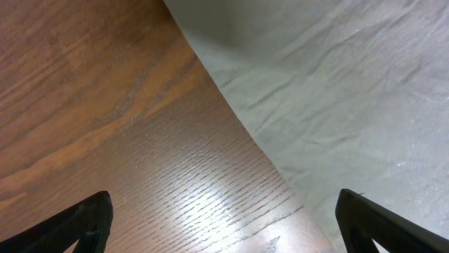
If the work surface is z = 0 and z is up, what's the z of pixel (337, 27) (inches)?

Its height is 0.8 inches.

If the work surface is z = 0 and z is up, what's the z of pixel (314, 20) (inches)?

Its height is 0.7 inches.

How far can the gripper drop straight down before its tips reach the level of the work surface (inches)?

I'd estimate 4.8 inches.

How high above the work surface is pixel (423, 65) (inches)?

Its height is 0.8 inches.

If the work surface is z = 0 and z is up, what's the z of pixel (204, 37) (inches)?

It's 0.0 inches up.

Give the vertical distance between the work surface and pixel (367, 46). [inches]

It's 0.7 inches up.

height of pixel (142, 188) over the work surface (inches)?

It's 0.0 inches up.

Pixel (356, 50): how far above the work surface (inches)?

It's 0.7 inches up.

